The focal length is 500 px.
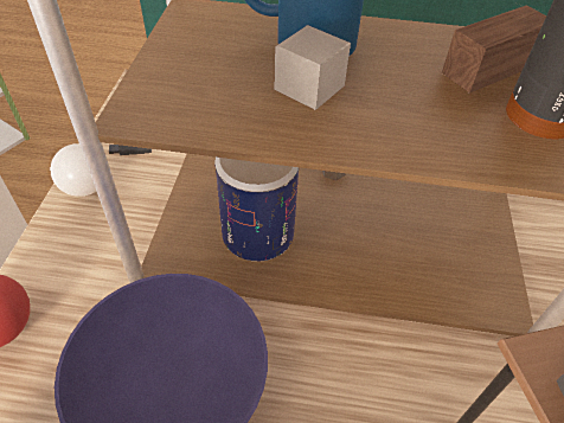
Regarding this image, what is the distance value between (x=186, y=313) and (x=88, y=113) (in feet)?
0.661

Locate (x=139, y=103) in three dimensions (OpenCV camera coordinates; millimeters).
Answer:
(-106, -80, 371)

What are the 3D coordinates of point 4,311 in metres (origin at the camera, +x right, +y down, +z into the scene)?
(-0.225, 0.081, 0.412)

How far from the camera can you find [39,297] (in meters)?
0.476

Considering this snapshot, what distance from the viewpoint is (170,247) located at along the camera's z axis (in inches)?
20.07

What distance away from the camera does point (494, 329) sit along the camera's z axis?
0.461 meters

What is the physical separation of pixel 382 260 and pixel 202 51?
26.3cm

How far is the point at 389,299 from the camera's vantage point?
18.82 inches

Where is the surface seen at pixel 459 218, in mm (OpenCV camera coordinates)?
(192, 8, 545)

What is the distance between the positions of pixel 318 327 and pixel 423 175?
0.641 ft

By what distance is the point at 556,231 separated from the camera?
0.545 meters

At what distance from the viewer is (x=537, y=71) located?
335 millimetres

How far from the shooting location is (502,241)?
1.729 ft

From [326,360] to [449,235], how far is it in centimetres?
19.4

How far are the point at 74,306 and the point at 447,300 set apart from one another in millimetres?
350

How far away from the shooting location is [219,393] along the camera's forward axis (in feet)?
1.370

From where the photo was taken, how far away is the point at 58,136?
169.0 cm
